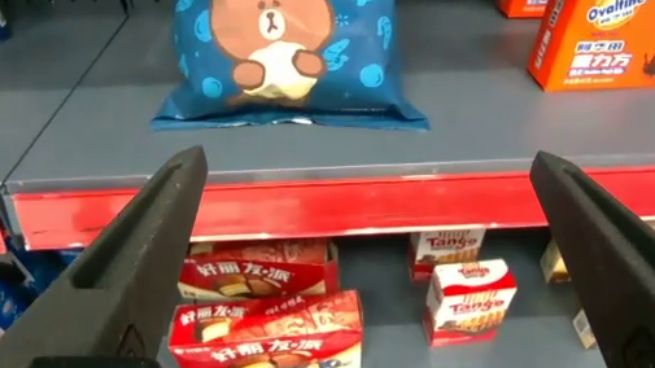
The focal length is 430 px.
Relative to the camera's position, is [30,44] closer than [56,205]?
No

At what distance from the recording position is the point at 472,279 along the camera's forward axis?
0.505m

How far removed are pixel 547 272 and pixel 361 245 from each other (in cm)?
28.3

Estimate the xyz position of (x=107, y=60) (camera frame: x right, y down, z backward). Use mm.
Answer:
(-198, -112, -386)

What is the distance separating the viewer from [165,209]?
0.096m

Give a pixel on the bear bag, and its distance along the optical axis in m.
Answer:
(285, 26), 0.256 m

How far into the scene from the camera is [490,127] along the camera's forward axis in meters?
0.299

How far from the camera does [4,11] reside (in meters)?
0.454

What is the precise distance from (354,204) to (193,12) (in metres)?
0.158

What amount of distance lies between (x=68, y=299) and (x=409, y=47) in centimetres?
36.3

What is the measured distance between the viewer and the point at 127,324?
7.9cm

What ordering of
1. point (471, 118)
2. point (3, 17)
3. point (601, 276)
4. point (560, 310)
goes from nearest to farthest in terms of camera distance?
point (601, 276)
point (471, 118)
point (3, 17)
point (560, 310)

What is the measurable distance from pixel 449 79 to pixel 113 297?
32.1cm

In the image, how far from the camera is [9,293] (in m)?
0.580

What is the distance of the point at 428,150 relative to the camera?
283 millimetres

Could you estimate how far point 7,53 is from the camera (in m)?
0.404

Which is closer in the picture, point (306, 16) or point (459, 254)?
point (306, 16)

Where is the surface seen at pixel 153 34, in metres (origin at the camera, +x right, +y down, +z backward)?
(-0.169, -0.146, -0.417)
